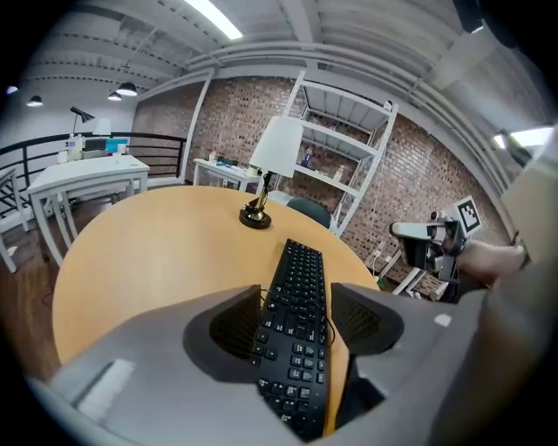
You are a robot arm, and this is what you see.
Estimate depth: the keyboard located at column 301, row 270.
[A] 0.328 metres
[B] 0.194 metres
A
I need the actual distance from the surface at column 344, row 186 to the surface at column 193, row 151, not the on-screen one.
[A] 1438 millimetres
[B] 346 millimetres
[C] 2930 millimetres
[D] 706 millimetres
C
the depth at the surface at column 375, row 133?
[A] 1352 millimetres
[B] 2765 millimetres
A
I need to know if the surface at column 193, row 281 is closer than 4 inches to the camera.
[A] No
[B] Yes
A
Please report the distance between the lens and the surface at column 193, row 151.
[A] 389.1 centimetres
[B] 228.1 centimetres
B
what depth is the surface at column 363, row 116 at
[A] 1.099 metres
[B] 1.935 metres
A
